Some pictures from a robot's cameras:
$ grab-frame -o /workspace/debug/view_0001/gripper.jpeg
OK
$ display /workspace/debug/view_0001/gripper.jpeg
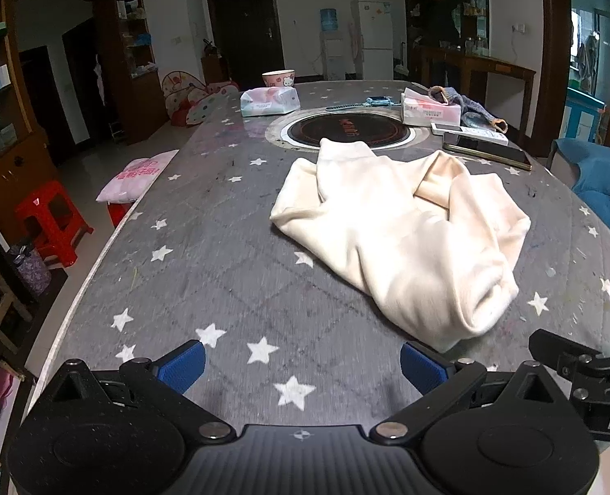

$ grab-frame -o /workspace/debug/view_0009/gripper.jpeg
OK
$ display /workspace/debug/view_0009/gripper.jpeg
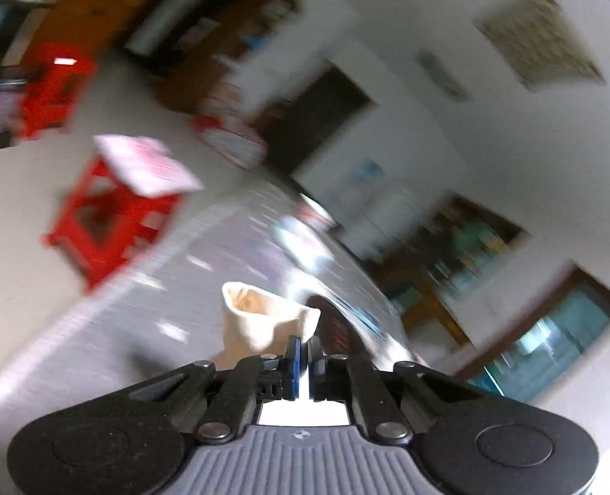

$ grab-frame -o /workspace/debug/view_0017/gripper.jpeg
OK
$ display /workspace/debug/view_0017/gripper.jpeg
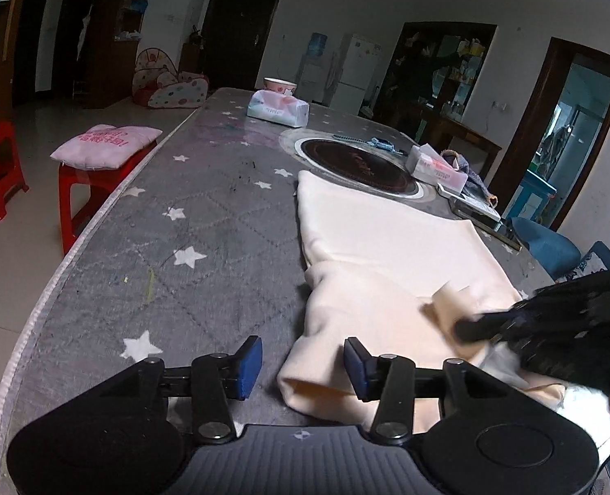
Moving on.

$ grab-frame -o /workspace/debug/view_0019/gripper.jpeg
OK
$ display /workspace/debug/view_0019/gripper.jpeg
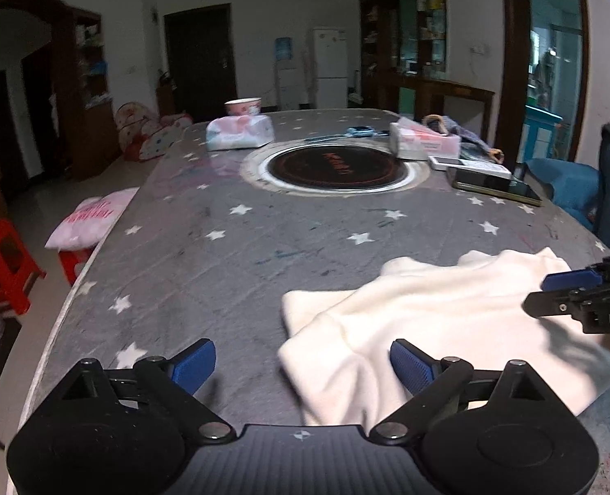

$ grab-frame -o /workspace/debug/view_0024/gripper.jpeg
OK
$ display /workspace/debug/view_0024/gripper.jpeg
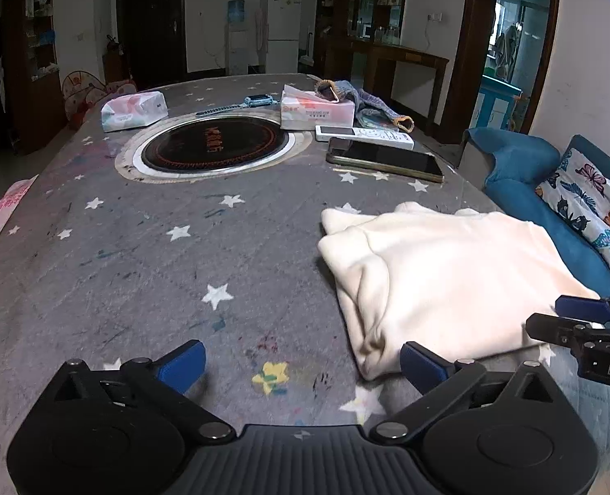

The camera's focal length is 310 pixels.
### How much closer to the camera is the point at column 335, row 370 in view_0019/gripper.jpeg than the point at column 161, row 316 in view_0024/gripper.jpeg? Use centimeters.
4.6 centimeters.

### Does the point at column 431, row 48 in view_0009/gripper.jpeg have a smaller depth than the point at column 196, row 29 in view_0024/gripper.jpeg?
Yes.

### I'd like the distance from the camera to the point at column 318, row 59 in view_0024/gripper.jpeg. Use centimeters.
386.2 centimeters.

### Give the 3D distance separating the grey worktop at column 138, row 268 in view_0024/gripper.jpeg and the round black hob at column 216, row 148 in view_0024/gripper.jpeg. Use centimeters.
25.3 centimeters.

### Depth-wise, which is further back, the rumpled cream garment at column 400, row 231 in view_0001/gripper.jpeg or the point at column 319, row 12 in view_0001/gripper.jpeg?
The point at column 319, row 12 in view_0001/gripper.jpeg.

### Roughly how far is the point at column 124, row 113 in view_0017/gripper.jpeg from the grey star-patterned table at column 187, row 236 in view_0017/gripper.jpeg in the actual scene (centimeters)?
324.9 centimeters.

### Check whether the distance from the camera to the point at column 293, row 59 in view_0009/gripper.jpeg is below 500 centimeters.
Yes.

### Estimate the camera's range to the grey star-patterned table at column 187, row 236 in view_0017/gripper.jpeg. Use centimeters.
24.2 centimeters.

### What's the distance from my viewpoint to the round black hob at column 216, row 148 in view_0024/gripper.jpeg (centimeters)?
42.1 centimeters.

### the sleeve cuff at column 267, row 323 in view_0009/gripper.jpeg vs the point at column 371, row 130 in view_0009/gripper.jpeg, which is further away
The point at column 371, row 130 in view_0009/gripper.jpeg.

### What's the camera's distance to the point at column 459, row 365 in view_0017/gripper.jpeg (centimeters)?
8.8 centimeters.

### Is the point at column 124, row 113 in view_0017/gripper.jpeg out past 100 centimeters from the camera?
Yes.

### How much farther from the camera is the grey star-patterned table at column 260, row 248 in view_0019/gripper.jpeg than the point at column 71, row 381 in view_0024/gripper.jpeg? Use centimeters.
21.8 centimeters.

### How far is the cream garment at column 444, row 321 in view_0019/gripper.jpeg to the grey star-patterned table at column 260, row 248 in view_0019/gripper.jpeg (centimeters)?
17.7 centimeters.

